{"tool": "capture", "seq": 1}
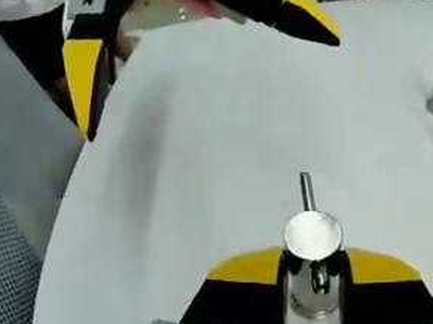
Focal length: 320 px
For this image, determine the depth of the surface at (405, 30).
13.0 in
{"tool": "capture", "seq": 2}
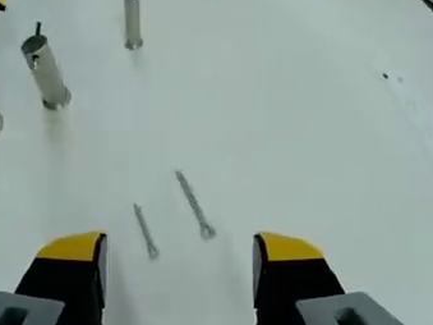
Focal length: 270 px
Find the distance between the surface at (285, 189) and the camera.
8.0 in
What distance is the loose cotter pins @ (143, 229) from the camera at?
6.7 in
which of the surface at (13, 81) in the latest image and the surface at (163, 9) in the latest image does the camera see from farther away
The surface at (163, 9) in the latest image
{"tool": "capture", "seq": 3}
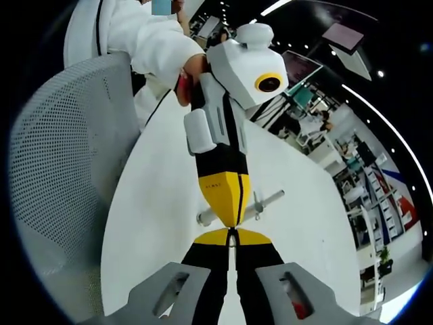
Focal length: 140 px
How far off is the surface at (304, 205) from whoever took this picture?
16.7 in
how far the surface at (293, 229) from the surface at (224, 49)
15.8 in
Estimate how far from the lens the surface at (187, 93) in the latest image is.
5.1 in
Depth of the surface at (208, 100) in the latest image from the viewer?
4.0 in
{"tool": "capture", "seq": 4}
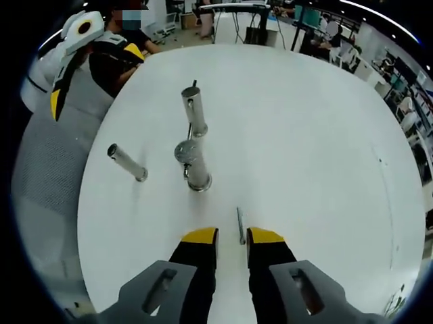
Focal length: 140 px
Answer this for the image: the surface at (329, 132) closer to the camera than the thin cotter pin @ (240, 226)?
No
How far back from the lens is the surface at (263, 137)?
7.3 in
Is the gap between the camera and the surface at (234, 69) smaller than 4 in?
No
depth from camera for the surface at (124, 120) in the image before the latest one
7.7 in
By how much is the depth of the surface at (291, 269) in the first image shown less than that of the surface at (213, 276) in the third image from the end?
2.3 in
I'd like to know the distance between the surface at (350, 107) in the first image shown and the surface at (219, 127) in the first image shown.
4.3 in
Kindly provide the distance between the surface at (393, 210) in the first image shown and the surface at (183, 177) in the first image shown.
5.5 in
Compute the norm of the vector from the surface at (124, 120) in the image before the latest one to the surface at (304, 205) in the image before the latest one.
21.3 in
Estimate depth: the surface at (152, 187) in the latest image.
6.0 in
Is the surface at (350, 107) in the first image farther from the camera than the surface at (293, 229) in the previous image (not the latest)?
No
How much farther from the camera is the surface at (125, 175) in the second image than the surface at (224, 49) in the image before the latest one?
3.3 in
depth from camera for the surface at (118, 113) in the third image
6.9 in
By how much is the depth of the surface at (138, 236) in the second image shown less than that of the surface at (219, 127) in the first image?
3.6 in
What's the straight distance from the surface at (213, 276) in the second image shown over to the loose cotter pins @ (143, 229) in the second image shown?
2.2 in
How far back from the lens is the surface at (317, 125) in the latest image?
7.9 in
